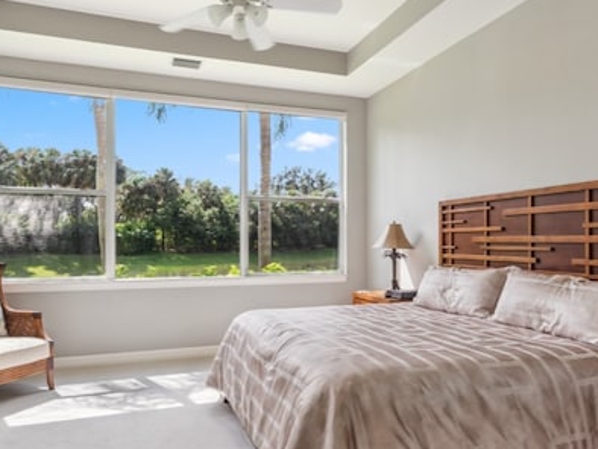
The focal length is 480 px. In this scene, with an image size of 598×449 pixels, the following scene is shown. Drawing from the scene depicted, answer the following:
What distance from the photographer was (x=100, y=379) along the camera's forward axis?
4.08m

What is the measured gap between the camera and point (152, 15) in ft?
13.7

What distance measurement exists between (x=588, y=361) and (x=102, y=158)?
14.3ft

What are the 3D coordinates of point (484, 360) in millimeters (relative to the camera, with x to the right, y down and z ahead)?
(812, 598, 2131)

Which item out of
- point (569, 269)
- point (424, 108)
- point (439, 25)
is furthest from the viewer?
point (424, 108)

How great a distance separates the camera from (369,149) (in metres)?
5.78

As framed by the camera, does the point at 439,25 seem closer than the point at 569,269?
No

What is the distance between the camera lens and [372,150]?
5.71 metres

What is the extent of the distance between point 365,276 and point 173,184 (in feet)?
8.13

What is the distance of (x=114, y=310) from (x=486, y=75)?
401 centimetres

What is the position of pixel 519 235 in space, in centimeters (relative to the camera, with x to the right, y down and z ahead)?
(164, 9, 365)

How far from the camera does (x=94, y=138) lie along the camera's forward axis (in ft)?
15.6

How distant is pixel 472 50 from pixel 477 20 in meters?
0.30

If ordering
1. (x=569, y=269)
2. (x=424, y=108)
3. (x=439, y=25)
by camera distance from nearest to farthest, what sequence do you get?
(x=569, y=269) < (x=439, y=25) < (x=424, y=108)

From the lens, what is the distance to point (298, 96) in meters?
5.56

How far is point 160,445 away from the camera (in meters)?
2.84

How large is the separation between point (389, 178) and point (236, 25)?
283 cm

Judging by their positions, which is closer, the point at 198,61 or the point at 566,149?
the point at 566,149

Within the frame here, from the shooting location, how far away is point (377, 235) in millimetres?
5584

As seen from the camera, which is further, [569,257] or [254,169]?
[254,169]

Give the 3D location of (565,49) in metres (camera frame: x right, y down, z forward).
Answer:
(1.78, -1.17, 3.35)

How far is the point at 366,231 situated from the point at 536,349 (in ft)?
11.6

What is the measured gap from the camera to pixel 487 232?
13.0 ft
